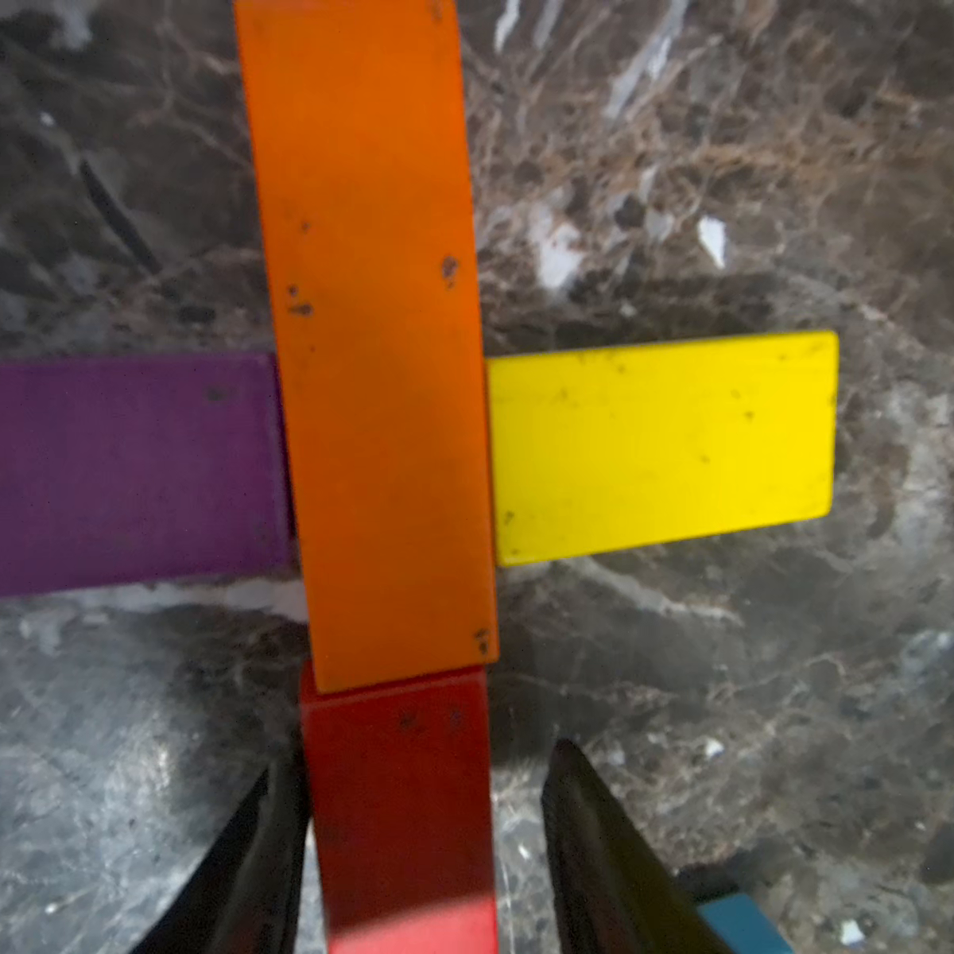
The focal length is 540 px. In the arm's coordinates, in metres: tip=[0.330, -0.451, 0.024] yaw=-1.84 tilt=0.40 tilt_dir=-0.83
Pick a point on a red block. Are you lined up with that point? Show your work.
Red block: pixel (398, 793)
Where the gripper would land: (418, 765)
Error right in the picture ≈ -0.005 m
Error up in the picture ≈ 0.004 m
Picture right, in the arm's axes = (cos(yaw), sin(yaw)) = (cos(-1.84), sin(-1.84)) = (-0.266, -0.964)
Picture up, in the arm's axes = (-sin(yaw), cos(yaw)) = (0.964, -0.266)
Move = error right * picture right + error up * picture up = -0.005 * (-0.266, -0.964) + 0.004 * (0.964, -0.266) = (0.005, 0.004) m
Target = tip + move = (0.330, -0.451) + (0.005, 0.004) = (0.335, -0.447) m
Distance to move = sqrt(0.005^2 + 0.004^2) = 0.006 m
Lined up (within 0.02 m)? 0.006 < 0.02, so yes
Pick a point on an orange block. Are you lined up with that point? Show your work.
Orange block: pixel (370, 329)
Where the gripper would land: (418, 765)
Error right in the picture ≈ -0.009 m
Error up in the picture ≈ 0.070 m
Picture right, in the arm's axes = (cos(yaw), sin(yaw)) = (cos(-1.84), sin(-1.84)) = (-0.266, -0.964)
Picture up, in the arm's axes = (-sin(yaw), cos(yaw)) = (0.964, -0.266)
Move = error right * picture right + error up * picture up = -0.009 * (-0.266, -0.964) + 0.070 * (0.964, -0.266) = (0.070, -0.010) m
Target = tip + move = (0.330, -0.451) + (0.070, -0.010) = (0.400, -0.461) m
Distance to move = sqrt(0.070^2 + (-0.010)^2) = 0.071 m
Lined up (within 0.02 m)? 0.071 >= 0.02, so no
